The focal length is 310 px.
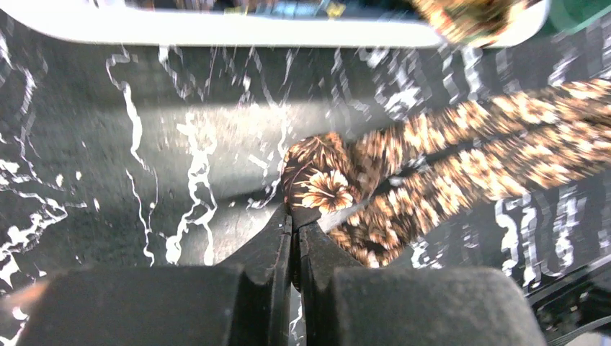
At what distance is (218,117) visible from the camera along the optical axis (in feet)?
0.84

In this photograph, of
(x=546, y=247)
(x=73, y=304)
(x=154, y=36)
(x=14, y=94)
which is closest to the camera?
(x=73, y=304)

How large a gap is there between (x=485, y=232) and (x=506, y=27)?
25.0 cm

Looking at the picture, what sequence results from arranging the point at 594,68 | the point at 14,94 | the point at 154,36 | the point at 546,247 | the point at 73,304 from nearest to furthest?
the point at 73,304, the point at 154,36, the point at 14,94, the point at 546,247, the point at 594,68

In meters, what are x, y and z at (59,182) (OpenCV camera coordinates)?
(-0.169, 0.004, 0.216)

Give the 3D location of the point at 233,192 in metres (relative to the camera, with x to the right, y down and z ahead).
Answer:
(-0.055, 0.014, 0.261)

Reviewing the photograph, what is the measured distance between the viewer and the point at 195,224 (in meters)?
0.25

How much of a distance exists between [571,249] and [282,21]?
1.678 ft

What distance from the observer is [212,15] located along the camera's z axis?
0.498 feet

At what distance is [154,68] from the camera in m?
0.24

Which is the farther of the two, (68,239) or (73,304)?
(68,239)

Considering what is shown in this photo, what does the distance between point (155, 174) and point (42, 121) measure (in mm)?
80

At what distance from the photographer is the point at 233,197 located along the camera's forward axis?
261mm

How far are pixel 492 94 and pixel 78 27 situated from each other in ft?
1.34

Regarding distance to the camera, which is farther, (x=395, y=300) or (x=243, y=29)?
(x=243, y=29)

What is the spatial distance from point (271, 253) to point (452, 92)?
0.34 m

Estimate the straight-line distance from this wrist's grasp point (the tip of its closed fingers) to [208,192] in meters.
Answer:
0.13

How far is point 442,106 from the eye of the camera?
13.52 inches

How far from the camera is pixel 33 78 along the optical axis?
0.689 ft

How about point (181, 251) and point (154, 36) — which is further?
point (181, 251)

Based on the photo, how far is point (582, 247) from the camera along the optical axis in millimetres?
442

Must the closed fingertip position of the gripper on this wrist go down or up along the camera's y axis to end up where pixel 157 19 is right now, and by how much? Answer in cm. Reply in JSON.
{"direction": "up", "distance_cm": 9.1}

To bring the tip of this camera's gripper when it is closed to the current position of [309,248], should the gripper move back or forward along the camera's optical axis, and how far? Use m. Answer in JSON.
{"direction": "back", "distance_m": 0.057}

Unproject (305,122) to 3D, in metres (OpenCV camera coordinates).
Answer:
(0.006, -0.049, 0.284)

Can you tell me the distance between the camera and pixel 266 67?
0.27 meters

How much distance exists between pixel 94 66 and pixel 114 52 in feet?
0.06

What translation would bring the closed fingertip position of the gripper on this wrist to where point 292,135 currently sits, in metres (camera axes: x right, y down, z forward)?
(-0.004, -0.054, 0.130)
